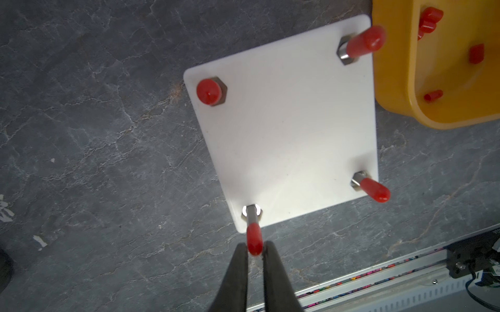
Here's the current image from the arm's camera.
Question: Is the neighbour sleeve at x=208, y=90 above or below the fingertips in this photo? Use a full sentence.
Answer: In the photo, the neighbour sleeve at x=208, y=90 is above the fingertips.

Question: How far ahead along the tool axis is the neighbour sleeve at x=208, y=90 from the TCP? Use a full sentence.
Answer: Ignoring sideways offset, the neighbour sleeve at x=208, y=90 is ahead of the fingertips along the gripper's pointing direction by 2.1 centimetres.

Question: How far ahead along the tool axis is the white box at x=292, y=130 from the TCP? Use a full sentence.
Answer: Ignoring sideways offset, the white box at x=292, y=130 is ahead of the fingertips along the gripper's pointing direction by 4.0 centimetres.

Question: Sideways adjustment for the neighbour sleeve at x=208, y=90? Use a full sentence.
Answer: To line the gripper up with the neighbour sleeve at x=208, y=90, it needs to move 2.0 centimetres to the left.

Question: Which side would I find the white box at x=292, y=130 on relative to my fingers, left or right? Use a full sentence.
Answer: The lateral correction needed for the white box at x=292, y=130 is to the right.

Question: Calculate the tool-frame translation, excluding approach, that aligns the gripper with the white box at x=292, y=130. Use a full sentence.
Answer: The in-plane displacement from the gripper axis to the white box at x=292, y=130 amounts to 2.5 centimetres to the right and 5.2 centimetres up.

